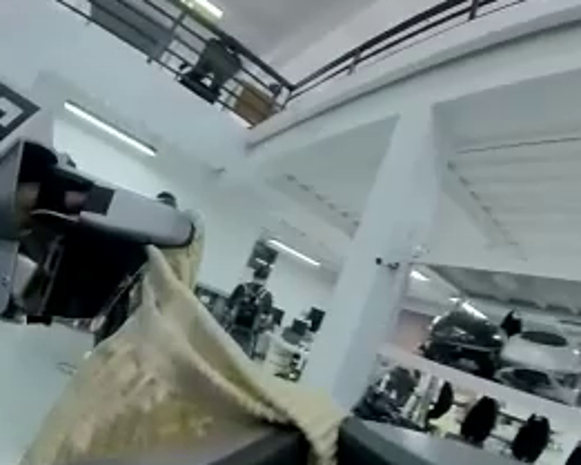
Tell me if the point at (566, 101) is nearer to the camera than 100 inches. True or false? true
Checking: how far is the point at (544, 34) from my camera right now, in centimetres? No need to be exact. around 114 centimetres
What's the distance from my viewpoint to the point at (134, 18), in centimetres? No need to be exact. around 325 centimetres
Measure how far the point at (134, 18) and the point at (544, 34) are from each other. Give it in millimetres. around 3783 millimetres
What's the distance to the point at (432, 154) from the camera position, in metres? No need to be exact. around 1.59 metres
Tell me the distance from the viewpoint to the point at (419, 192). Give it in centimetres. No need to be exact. around 153 centimetres
